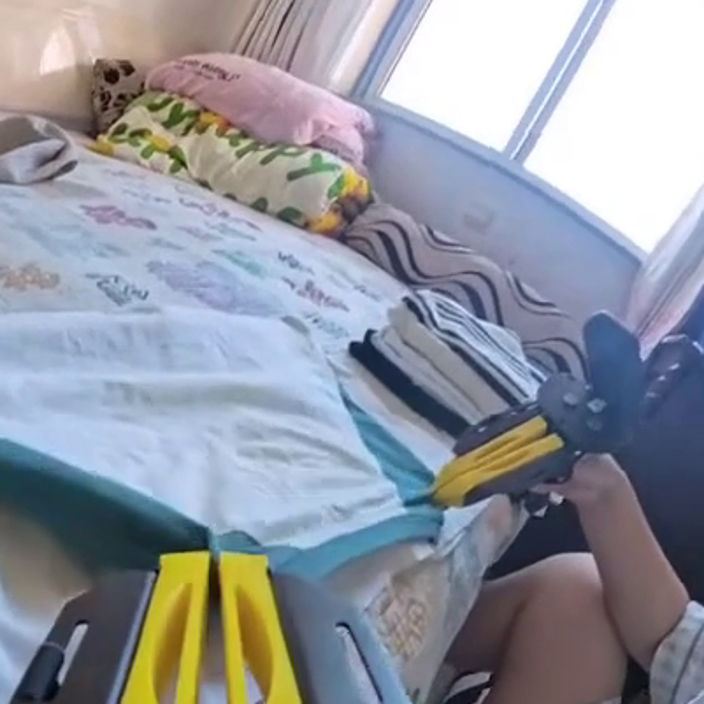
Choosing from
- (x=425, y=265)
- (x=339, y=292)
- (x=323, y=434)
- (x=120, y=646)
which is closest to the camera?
(x=120, y=646)

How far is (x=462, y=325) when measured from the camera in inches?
31.45

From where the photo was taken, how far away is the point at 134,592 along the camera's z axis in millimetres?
86

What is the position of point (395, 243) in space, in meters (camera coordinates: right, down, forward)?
(0.173, -0.414, 1.934)

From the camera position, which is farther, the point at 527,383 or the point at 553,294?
the point at 553,294

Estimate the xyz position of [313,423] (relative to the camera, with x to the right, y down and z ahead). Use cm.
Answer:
(-3.7, 6.9, 47.9)

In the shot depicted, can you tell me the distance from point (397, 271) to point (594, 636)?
4.926 feet

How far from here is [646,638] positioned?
50.0 cm

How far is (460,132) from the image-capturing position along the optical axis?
7.702 feet

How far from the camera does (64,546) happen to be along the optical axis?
0.687ft

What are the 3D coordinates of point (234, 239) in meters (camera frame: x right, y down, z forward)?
(-0.240, -0.251, 1.069)

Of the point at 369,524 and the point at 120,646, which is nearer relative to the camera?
the point at 120,646

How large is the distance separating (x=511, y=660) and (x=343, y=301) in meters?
0.745

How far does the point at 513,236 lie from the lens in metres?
2.100

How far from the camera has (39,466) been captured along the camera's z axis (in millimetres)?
208

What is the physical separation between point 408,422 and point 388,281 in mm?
1040

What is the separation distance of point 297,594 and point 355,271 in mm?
1408

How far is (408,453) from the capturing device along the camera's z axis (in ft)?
1.776

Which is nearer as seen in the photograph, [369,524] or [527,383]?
[369,524]

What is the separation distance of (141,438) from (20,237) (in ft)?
1.572

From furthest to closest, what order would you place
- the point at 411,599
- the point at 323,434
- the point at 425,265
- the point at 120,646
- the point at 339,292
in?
the point at 425,265 > the point at 339,292 > the point at 323,434 > the point at 411,599 > the point at 120,646

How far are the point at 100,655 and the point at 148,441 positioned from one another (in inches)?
11.24

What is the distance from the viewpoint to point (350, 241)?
1.993 meters
